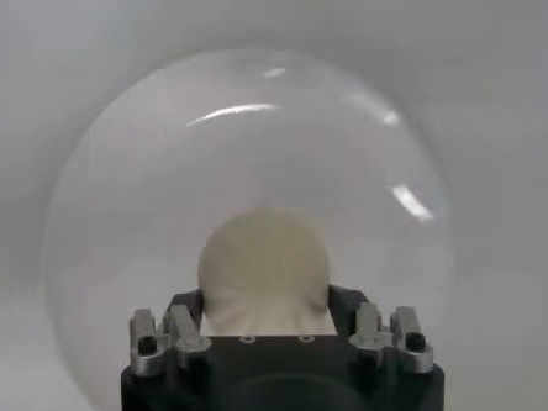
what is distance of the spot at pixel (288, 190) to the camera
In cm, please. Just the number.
33.2
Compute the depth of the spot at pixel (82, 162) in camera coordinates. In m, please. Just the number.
0.279
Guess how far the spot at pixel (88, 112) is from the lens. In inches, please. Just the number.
11.8
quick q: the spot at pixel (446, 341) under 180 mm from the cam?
no
